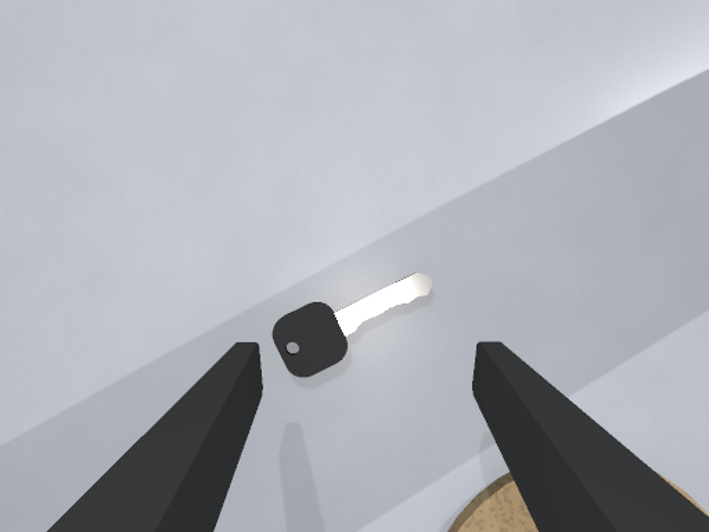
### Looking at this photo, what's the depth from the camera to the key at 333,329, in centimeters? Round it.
11cm.

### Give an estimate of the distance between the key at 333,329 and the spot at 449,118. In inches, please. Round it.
3in.

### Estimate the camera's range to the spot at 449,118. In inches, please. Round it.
4in.

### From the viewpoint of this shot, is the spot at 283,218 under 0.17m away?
Yes.

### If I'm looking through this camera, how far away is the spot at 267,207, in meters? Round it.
0.11m.

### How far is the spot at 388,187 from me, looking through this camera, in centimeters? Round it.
11cm.

